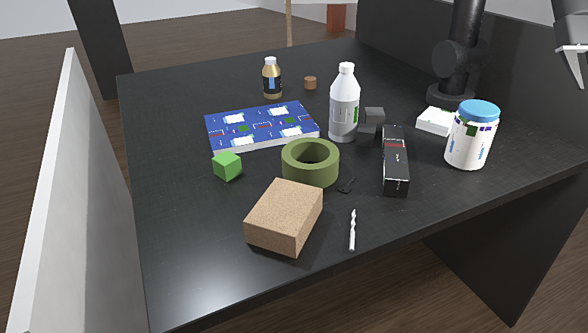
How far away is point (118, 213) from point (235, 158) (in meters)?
0.547

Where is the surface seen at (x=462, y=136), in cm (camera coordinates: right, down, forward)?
(31.5, -5.7, 66.1)

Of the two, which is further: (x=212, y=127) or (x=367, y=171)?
(x=212, y=127)

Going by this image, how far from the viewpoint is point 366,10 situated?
1.361 m

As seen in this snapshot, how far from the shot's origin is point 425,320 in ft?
3.811

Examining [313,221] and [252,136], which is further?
[252,136]

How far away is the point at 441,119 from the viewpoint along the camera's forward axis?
2.671ft

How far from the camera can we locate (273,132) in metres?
0.798

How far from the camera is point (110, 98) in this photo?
2.599m

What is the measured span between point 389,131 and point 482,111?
0.179 meters

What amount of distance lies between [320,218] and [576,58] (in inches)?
20.75

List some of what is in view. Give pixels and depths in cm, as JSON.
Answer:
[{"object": "bottle", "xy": [271, 79], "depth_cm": 95.0}, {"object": "cube", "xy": [374, 117], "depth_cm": 80.8}, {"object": "book", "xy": [259, 127], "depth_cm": 81.6}, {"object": "box", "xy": [436, 120], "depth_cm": 80.9}]

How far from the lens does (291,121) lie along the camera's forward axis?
2.742ft

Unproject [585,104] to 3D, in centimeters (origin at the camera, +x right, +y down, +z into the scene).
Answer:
(63.1, -13.5, 76.5)

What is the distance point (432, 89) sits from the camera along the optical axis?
0.930m

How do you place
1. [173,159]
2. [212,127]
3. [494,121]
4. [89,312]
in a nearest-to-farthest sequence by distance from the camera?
[89,312] → [494,121] → [173,159] → [212,127]

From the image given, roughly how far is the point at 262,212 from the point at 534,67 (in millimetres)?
753

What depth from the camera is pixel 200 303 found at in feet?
1.566
